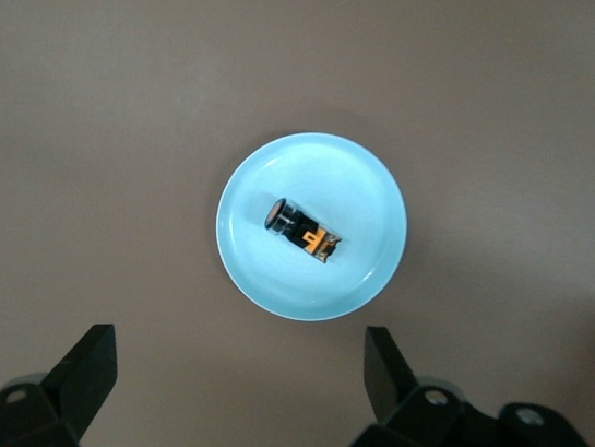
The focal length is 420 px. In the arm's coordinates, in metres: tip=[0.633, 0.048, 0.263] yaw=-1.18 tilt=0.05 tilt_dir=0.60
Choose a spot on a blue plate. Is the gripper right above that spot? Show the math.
Blue plate: at (324, 173)
Where the gripper would land: (260, 241)
Error right in the picture ≈ 0.066 m
Error up in the picture ≈ 0.067 m
Picture right, in the arm's axes = (cos(yaw), sin(yaw)) = (cos(-1.18), sin(-1.18)) = (0.381, -0.925)
Picture up, in the arm's axes = (-sin(yaw), cos(yaw)) = (0.925, 0.381)
Move = error right × picture right + error up × picture up = 0.066 × (0.381, -0.925) + 0.067 × (0.925, 0.381) = (0.087, -0.036) m
Goal = tip + move = (0.633, 0.048) + (0.087, -0.036) = (0.720, 0.012) m
Length of the move = √(0.087² + (-0.036)²) = 0.094 m
Lined up (within 0.02 m)? 0.094 ≥ 0.02, so no
